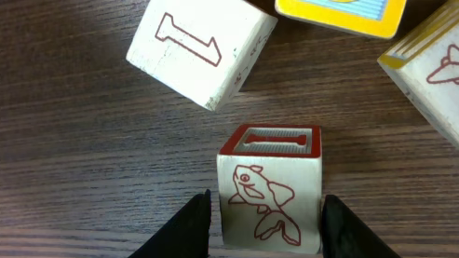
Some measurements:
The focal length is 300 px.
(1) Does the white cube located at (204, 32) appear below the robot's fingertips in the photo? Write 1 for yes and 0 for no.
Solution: 0.
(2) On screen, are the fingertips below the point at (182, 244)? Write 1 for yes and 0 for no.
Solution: 0.
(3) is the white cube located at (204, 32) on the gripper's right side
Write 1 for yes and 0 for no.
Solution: 0
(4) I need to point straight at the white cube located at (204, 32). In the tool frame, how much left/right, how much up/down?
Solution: Move 0.016 metres left and 0.054 metres up.
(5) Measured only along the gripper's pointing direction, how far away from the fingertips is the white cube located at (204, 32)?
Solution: Around 0.005 metres forward.
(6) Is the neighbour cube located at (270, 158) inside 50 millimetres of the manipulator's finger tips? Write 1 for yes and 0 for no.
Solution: 1
